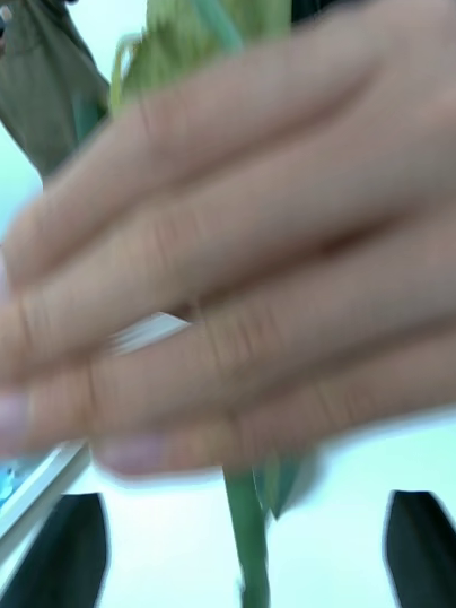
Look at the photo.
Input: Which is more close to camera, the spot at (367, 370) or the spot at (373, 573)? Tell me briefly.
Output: Pretty sure it's the spot at (367, 370).
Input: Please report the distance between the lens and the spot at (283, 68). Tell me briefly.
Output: Roughly 7.6 cm.
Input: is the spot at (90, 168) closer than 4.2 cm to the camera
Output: No
